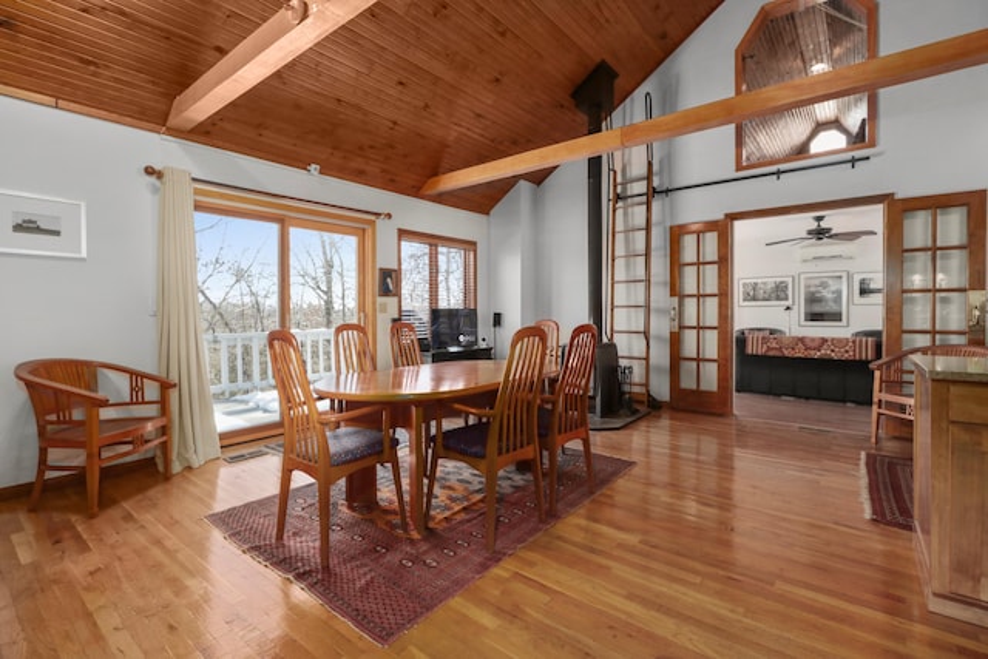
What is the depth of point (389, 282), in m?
5.012
